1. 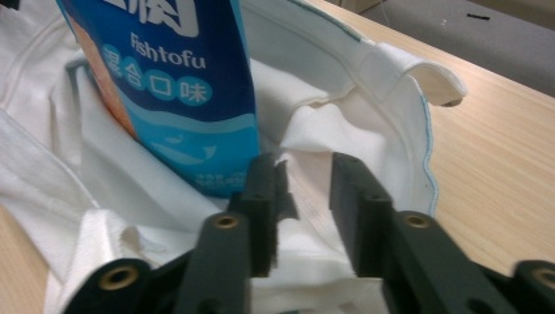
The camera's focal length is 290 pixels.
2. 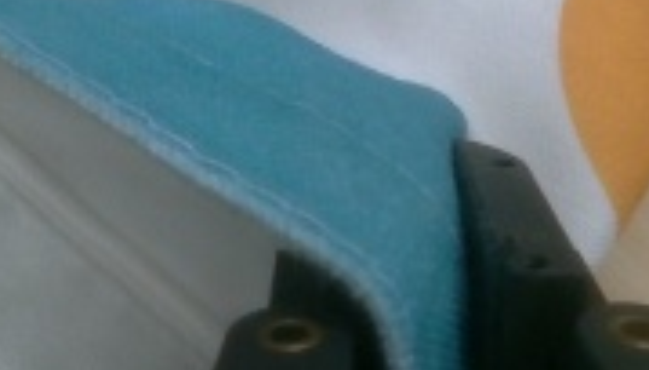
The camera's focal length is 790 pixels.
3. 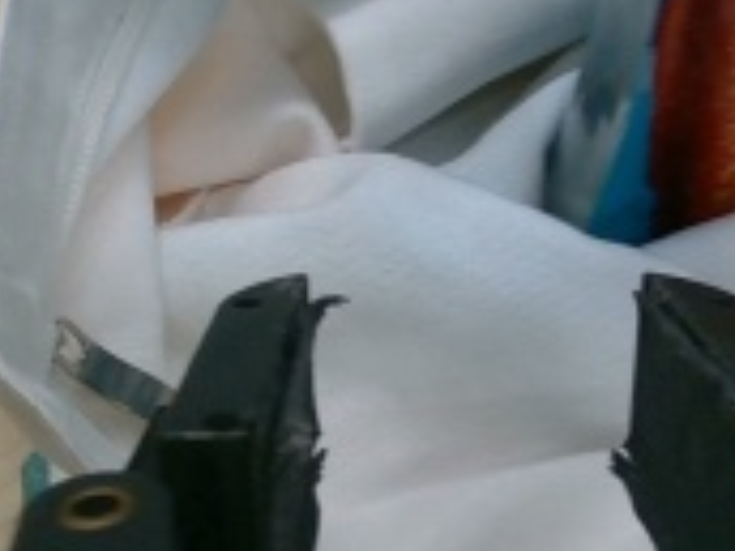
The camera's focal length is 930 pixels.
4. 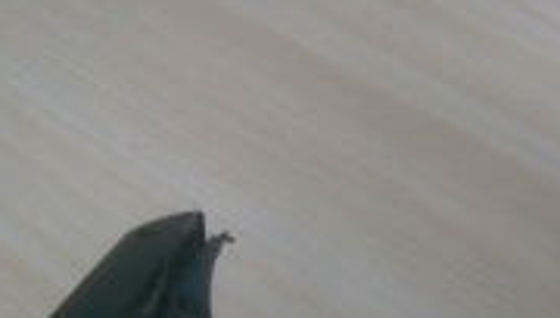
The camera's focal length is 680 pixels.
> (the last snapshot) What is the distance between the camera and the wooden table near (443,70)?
~191 millimeters
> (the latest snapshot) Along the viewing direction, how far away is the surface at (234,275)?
~165 millimeters
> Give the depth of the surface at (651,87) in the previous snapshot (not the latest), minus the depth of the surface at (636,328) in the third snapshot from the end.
78 millimeters
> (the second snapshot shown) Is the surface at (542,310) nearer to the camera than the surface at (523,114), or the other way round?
The surface at (542,310)
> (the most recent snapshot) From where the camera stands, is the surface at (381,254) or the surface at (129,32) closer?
The surface at (381,254)
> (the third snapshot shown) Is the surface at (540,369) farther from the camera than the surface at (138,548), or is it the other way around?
The surface at (540,369)
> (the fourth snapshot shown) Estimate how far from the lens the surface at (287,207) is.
~173 millimeters
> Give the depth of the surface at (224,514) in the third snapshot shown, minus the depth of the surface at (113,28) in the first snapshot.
-44 millimeters
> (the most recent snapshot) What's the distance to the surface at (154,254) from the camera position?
~86 millimeters
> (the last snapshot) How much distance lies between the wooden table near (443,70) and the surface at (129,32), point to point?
~94 millimeters
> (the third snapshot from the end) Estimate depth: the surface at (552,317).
~75 millimeters
